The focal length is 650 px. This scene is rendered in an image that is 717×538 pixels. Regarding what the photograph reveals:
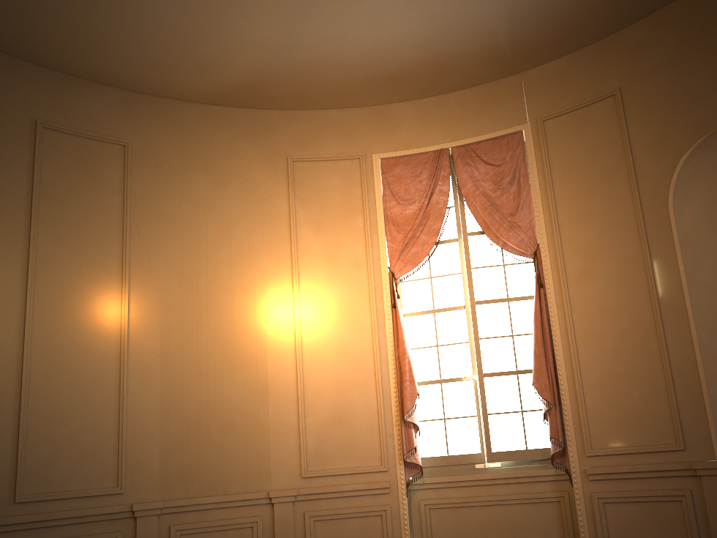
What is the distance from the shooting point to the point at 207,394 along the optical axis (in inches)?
205

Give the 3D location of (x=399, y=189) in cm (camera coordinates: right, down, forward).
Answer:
(37, -71, 585)

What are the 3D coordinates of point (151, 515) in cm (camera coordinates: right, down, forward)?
(-152, 181, 475)

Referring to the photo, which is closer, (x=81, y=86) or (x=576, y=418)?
(x=576, y=418)

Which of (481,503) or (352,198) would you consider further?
(352,198)

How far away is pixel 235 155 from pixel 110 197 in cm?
115

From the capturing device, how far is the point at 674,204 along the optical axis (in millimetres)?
4711

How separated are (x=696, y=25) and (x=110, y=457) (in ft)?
17.5

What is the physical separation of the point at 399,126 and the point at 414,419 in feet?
8.69

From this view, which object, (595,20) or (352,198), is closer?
(595,20)

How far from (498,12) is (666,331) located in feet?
8.79

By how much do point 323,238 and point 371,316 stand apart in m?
0.83

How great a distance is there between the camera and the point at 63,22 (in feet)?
15.8

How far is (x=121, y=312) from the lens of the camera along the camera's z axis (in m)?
5.11

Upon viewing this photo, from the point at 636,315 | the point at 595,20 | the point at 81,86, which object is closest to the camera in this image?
the point at 636,315

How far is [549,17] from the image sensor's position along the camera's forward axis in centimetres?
504

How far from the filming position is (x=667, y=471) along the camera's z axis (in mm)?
4380

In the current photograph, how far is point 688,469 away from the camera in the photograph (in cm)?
430

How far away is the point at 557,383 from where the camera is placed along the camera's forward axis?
504 centimetres

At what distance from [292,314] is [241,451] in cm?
120

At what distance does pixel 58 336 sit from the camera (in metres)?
4.81

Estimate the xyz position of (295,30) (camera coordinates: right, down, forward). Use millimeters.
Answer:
(-476, -1804, 5032)

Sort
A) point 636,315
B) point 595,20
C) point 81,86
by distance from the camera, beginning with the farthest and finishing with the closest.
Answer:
point 81,86
point 595,20
point 636,315
